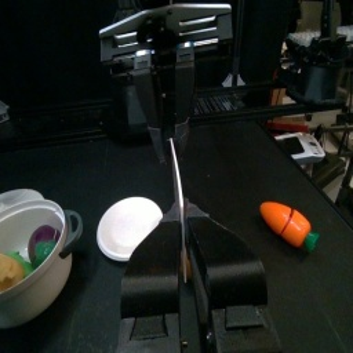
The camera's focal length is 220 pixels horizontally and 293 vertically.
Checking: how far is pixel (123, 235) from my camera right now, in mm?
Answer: 335 mm.
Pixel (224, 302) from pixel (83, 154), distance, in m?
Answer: 0.503 m.
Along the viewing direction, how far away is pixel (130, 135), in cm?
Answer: 54.2 cm.
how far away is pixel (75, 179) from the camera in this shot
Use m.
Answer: 0.445 m.
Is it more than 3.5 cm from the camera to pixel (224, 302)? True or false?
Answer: True.
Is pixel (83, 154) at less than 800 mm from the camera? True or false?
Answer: True.
